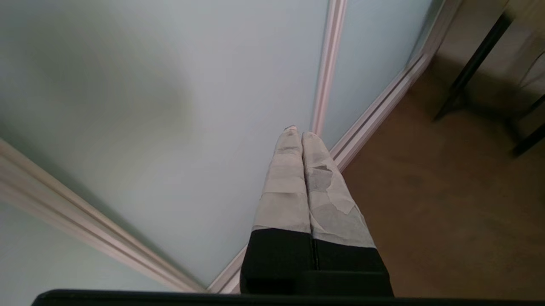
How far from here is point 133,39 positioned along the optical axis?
0.823ft

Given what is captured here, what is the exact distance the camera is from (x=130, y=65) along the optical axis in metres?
0.263

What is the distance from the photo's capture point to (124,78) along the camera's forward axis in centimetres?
26.6

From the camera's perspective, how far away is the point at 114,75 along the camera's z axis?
0.846 ft

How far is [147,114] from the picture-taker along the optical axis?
30.8 cm
